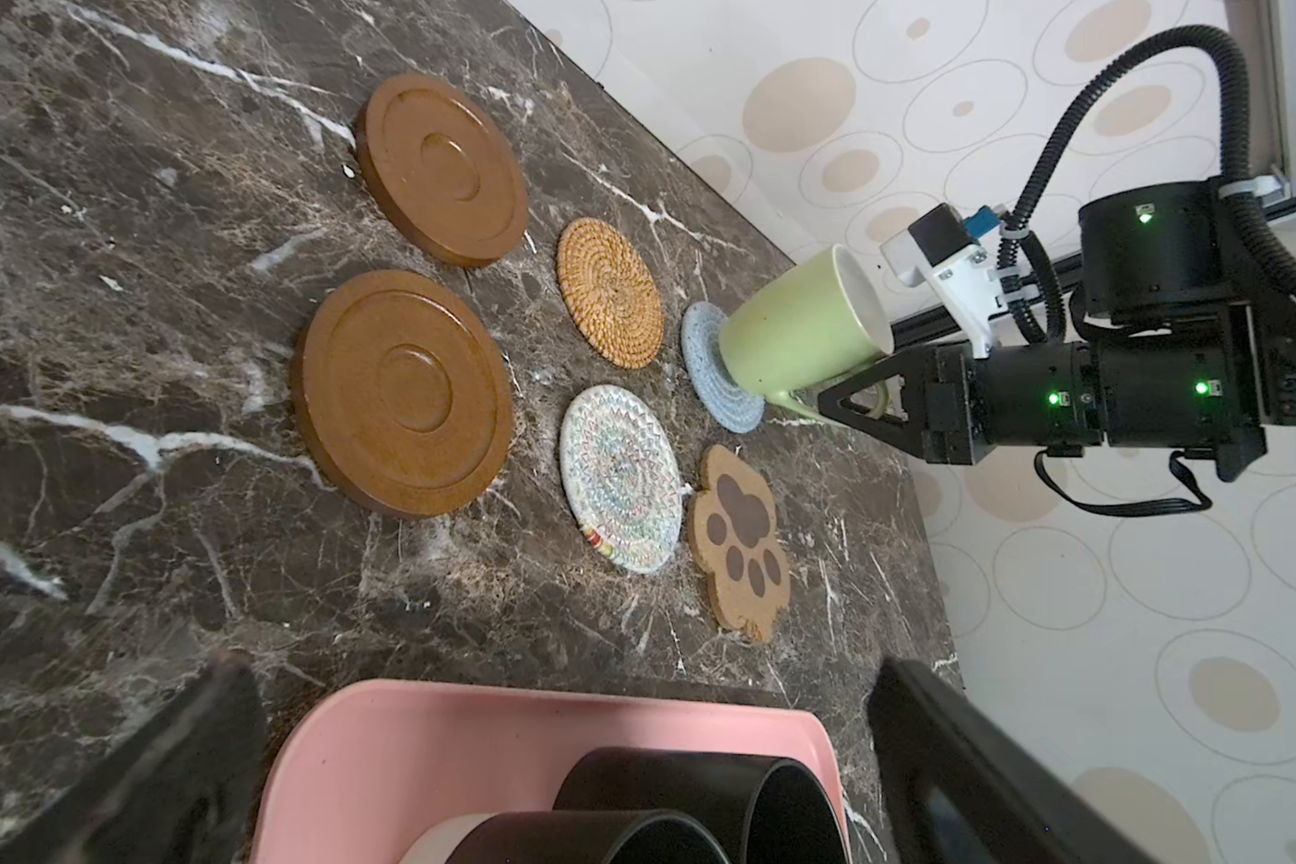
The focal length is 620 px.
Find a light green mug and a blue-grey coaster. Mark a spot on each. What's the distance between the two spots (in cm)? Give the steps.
Light green mug: pixel (803, 329), depth ≈ 43.3 cm
Blue-grey coaster: pixel (706, 389), depth ≈ 47.5 cm
Gap in the image plane ≈ 7.2 cm
Depth gap = 47.5 - 43.3 = 4.2 cm
Distance = sqrt(gap in the image plane^2 + depth gap^2) = sqrt(7.2^2 + 4.2^2) = 8.3 cm
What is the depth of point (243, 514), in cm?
22.6
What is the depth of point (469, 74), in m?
0.408
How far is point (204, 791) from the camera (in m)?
0.080
